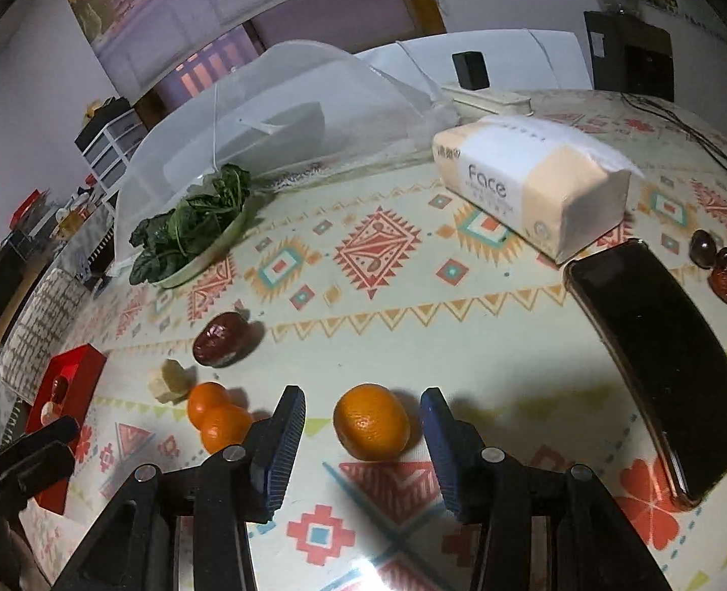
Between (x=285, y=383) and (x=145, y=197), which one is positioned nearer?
(x=285, y=383)

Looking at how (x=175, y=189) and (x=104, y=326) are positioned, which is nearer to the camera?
(x=104, y=326)

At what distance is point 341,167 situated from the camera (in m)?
0.34

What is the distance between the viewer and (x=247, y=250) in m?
0.32

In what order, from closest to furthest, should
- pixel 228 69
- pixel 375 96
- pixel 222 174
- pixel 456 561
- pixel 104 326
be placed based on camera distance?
1. pixel 456 561
2. pixel 375 96
3. pixel 222 174
4. pixel 104 326
5. pixel 228 69

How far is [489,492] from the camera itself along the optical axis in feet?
0.20

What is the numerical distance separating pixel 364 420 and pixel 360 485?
0.04 meters

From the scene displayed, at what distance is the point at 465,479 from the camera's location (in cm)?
6.6

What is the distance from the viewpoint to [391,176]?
0.32 metres

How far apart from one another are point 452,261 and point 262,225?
0.24m

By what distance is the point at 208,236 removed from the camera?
0.31 meters

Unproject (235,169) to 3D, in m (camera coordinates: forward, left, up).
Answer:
(0.340, 0.157, 0.158)

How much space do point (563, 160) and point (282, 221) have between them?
0.29 m

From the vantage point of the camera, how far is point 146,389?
23.6 cm

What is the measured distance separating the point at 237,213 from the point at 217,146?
0.14 m

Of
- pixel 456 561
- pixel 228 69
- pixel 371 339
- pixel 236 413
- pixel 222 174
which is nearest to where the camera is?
pixel 456 561

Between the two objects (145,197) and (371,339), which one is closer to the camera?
(371,339)

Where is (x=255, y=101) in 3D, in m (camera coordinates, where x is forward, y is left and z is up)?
(0.382, 0.160, 0.295)

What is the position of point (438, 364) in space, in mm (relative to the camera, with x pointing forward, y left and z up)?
(162, -41, -37)

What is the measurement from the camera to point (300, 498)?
134 mm

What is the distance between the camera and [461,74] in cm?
39.1

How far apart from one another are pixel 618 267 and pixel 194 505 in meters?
0.23

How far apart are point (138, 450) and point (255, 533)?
149 millimetres
